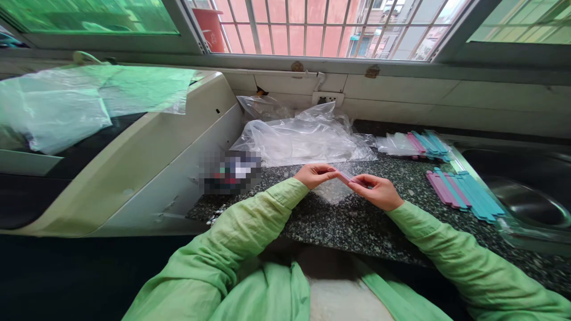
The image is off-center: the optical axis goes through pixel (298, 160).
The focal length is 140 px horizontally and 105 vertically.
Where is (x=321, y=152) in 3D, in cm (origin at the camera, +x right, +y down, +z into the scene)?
(7.2, -3.3, 44.9)

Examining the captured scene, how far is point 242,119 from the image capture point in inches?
21.81

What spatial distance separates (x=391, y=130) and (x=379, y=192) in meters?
0.43

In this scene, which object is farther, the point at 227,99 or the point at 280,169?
the point at 227,99

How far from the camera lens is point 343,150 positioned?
447 mm

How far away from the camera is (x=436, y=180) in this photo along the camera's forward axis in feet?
1.24

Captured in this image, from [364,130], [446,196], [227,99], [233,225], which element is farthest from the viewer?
[364,130]

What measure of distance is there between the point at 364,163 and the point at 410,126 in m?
0.37

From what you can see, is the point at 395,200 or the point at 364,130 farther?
the point at 364,130

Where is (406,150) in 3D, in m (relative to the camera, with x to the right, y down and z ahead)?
(0.333, -0.043, 0.434)

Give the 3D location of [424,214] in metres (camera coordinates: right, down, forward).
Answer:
(0.224, 0.128, 0.249)

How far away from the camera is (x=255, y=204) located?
0.857 feet

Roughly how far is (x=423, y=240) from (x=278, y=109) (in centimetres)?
59.5

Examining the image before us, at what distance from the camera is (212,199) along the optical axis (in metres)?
0.34

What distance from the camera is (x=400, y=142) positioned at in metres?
0.45

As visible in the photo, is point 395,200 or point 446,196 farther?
point 446,196

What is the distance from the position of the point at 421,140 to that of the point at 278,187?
1.658 feet

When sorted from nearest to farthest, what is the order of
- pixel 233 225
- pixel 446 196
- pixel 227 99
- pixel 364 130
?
pixel 233 225
pixel 446 196
pixel 227 99
pixel 364 130

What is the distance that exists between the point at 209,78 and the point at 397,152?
61.4cm

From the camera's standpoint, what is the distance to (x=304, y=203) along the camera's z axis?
0.34 meters

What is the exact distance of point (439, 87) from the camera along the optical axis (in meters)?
0.45

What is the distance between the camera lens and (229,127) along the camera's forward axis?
507 millimetres

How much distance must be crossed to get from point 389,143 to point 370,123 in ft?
0.68
